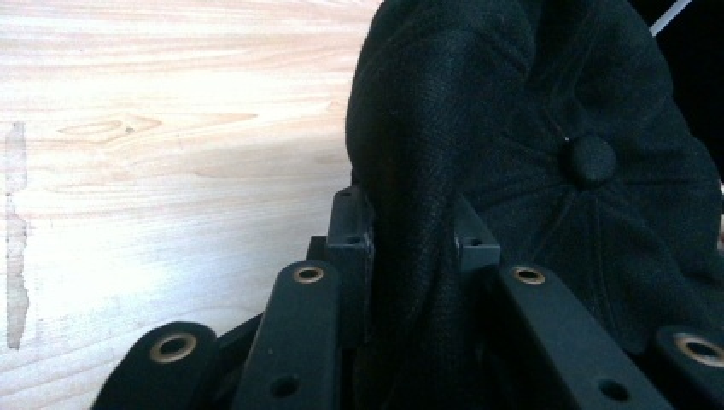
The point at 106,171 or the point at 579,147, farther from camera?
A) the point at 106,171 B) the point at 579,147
A
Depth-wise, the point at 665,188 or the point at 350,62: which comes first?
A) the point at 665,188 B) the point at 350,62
A
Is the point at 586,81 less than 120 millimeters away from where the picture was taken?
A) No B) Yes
A
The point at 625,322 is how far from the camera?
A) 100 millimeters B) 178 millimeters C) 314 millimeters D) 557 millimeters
B
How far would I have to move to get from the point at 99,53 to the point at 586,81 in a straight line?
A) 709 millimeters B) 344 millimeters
B
